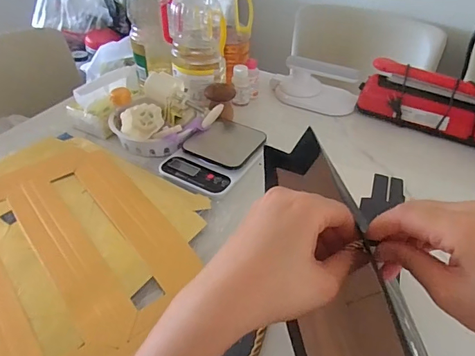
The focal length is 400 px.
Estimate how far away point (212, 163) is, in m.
0.725
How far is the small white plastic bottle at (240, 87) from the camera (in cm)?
87.9
